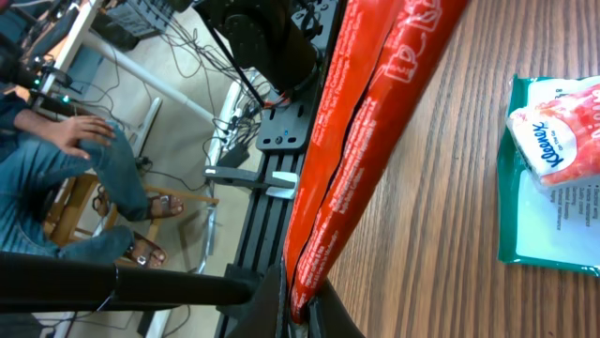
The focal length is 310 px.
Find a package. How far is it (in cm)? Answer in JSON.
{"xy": [548, 221], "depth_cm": 19.7}
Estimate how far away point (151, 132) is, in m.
2.42
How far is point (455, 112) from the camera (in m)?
0.27
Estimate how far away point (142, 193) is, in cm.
130.1
